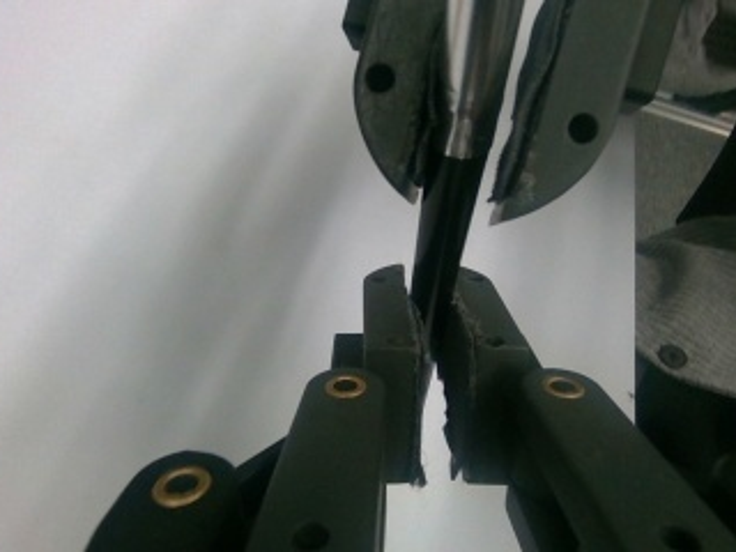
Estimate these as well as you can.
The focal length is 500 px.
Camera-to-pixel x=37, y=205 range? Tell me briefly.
0.208 meters.
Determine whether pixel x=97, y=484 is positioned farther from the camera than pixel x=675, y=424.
No.
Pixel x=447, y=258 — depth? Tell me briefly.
Approximately 0.089 meters.
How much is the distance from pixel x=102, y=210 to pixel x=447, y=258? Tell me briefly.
I'd say 0.176 meters.
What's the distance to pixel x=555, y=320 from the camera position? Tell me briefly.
0.208 meters from the camera.
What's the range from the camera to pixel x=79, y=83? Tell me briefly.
It's roughly 0.241 meters from the lens.
